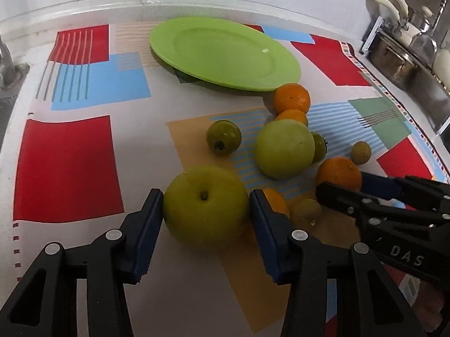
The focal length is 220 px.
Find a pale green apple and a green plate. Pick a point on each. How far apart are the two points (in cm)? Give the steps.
Pale green apple: at (205, 200), depth ~ 10.1 cm
Green plate: at (217, 51), depth ~ 29.6 cm
Gap across the image ~ 15.7 cm
Depth gap = 29.6 - 10.1 = 19.5 cm
Straight-line distance = sqrt(gap across the image**2 + depth gap**2) = sqrt(15.7**2 + 19.5**2) = 25.0 cm
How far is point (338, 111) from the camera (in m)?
0.272
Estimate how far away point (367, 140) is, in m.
0.244
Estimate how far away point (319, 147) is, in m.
0.180
